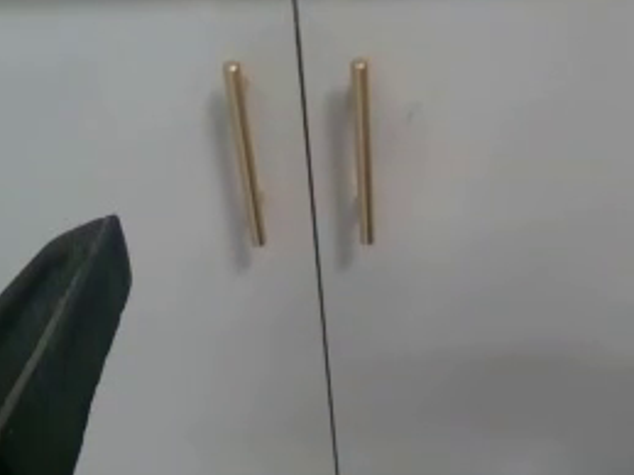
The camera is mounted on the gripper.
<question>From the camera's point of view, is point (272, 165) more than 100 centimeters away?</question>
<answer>no</answer>
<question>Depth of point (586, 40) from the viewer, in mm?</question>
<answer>roughly 521 millimeters</answer>
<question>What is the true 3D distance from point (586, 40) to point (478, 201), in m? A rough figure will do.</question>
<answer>roughly 0.14 meters</answer>
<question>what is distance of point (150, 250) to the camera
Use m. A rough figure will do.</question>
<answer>roughly 0.64 meters</answer>
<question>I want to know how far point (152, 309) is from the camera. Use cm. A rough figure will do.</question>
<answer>roughly 68 centimeters</answer>
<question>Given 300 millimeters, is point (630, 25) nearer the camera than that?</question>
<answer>no</answer>
